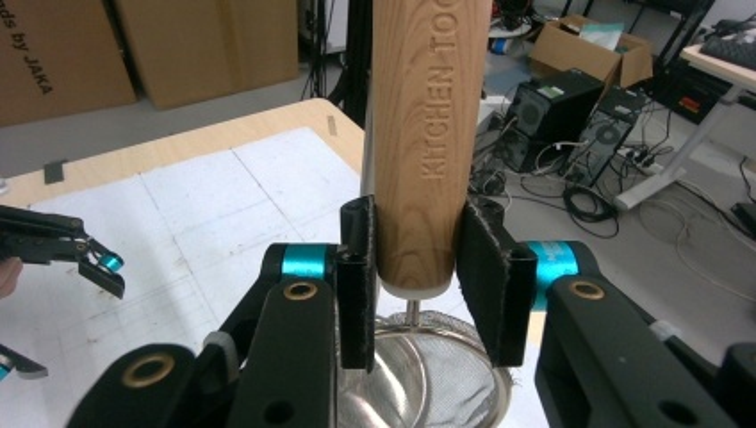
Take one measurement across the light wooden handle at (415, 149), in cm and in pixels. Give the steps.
Physical span ≈ 2.3 cm
Opposite edges: (375, 149), (471, 149)
Apparent span = 471 − 375 = 96 px
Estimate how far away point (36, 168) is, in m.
1.398
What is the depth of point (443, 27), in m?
0.079
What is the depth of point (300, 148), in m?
0.607
